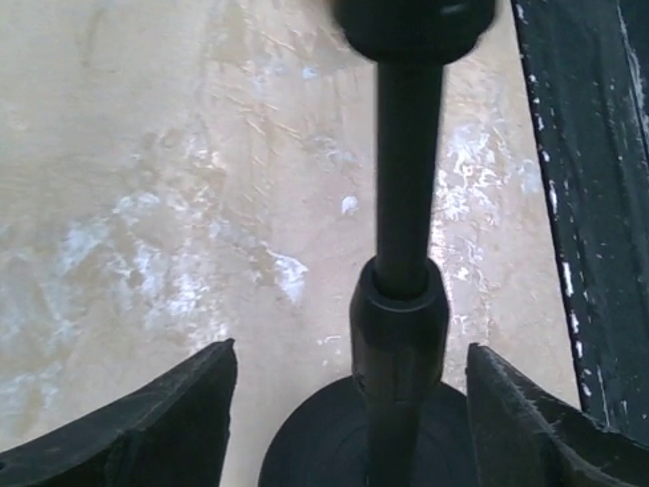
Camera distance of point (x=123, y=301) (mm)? 279 millimetres
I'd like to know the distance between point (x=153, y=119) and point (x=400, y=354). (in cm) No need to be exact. 22 centimetres
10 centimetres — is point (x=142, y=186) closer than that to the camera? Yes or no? no
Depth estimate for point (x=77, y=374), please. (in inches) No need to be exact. 11 inches
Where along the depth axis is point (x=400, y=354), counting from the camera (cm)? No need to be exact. 13 centimetres
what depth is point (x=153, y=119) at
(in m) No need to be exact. 0.30 metres
